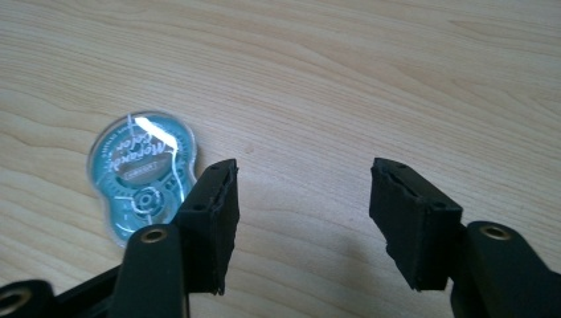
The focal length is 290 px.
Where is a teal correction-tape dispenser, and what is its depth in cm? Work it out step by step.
Pixel: (143, 154)
Edge pixels: (98, 190), (195, 154)
Size in pixels = sqrt((195 - 98)**2 + (190 - 154)**2) = 103 px
True size ~ 4.6 cm
Distance = focal length * true size / size in pixels = 290 * 4.6 / 103 = 13.0 cm
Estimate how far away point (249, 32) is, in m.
0.198
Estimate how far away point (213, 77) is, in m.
0.178
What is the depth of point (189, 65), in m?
0.185
